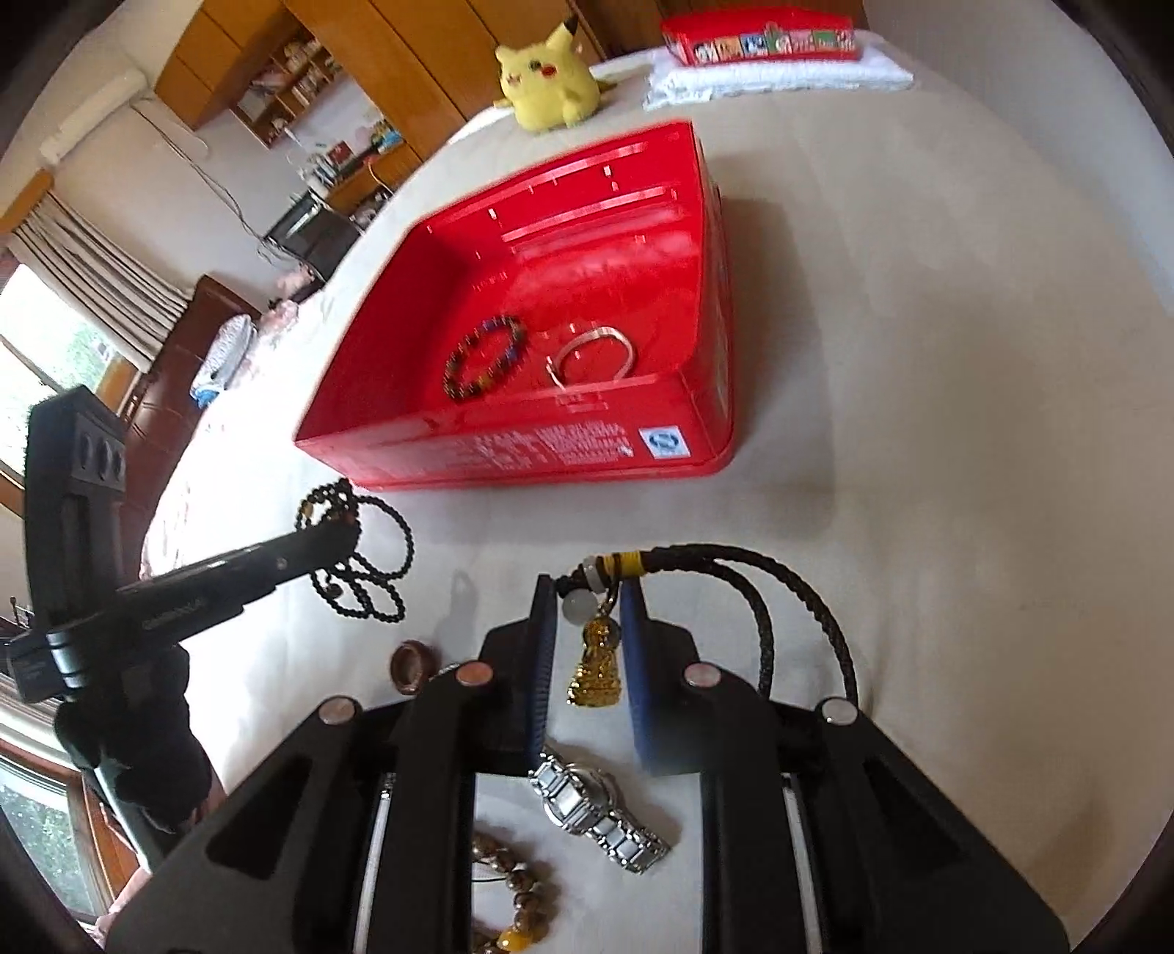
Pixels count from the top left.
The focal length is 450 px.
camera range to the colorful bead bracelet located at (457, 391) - 28.2cm
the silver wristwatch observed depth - 13.7cm
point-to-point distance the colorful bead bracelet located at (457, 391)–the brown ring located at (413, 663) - 17.0cm
